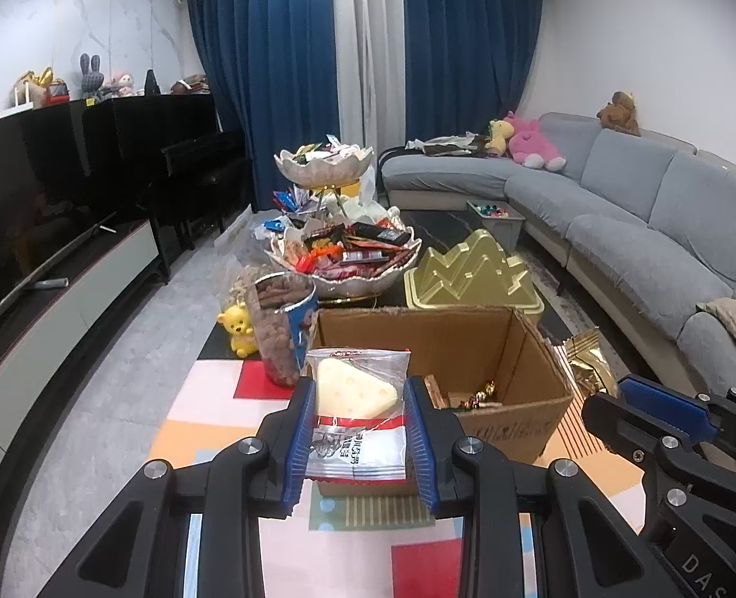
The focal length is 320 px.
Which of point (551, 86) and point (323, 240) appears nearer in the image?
point (323, 240)

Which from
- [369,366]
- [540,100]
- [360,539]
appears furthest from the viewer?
[540,100]

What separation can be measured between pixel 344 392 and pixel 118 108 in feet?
6.289

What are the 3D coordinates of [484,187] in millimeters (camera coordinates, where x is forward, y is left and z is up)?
(1802, -712, 678)

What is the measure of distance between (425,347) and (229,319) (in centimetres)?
31.0

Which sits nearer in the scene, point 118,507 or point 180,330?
point 118,507

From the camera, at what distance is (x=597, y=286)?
40.83 inches

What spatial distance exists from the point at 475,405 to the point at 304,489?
0.234 m

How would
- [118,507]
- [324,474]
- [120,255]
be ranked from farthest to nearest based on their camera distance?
[120,255] → [324,474] → [118,507]

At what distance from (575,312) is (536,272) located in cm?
36.4

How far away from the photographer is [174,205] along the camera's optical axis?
1.709 meters

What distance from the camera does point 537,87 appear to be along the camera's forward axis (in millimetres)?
2162

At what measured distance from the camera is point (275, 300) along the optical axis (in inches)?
18.16

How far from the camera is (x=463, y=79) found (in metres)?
2.143

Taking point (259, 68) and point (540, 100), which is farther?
point (540, 100)

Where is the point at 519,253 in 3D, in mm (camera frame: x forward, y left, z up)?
(1707, -870, 260)

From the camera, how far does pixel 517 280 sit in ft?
1.420

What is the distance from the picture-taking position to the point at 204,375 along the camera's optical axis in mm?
471

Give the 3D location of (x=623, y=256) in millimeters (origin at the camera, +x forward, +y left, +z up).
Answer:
(843, -869, 149)

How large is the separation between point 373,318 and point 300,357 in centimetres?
13.3

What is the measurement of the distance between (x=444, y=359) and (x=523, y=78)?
2.915m

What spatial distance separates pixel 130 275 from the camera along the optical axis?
1.250 meters

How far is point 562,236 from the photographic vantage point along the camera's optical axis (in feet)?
4.023
